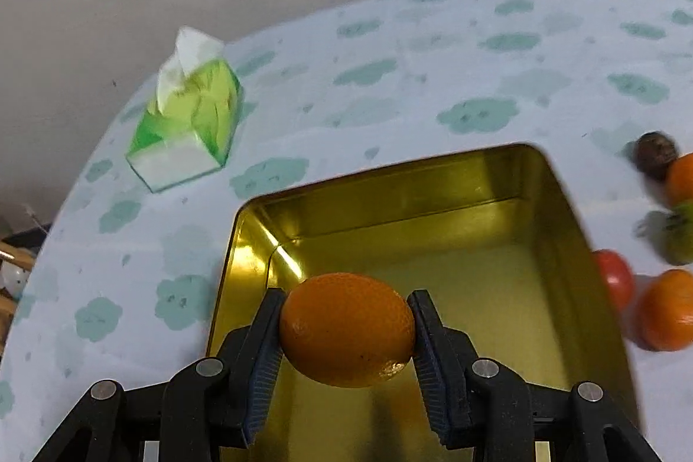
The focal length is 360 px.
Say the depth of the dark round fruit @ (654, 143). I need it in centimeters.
17.7 cm
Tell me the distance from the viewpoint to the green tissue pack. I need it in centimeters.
29.6 cm
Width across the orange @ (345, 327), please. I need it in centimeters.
3.7 cm
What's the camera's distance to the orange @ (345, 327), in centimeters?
8.9 cm
